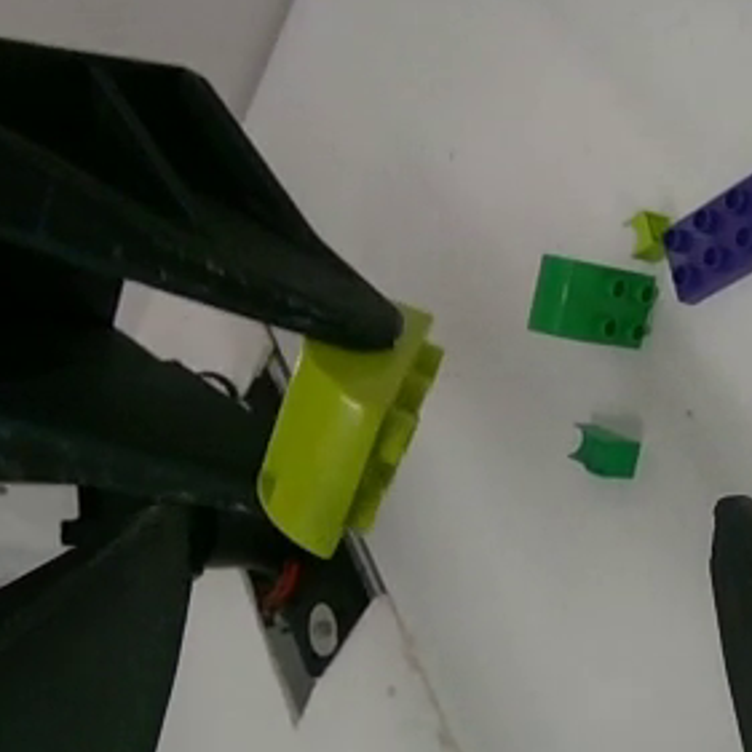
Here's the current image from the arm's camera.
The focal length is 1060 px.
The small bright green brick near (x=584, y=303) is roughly 3.0cm across.
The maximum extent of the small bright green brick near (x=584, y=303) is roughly 4.9cm.
